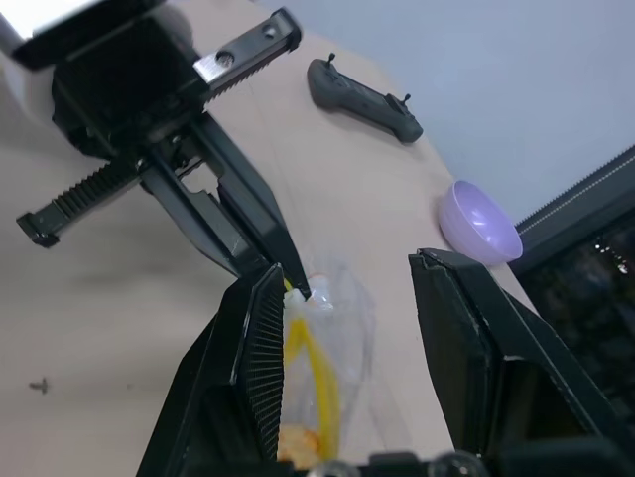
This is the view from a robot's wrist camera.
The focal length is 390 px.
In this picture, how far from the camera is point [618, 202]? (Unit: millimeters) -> approximately 705 millimeters
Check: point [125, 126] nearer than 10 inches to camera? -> yes
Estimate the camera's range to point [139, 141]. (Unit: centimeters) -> approximately 13.5 centimeters
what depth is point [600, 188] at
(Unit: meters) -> approximately 0.697 meters
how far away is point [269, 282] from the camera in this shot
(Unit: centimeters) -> approximately 8.7 centimeters
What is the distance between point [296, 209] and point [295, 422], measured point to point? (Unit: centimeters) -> approximately 19.8 centimeters
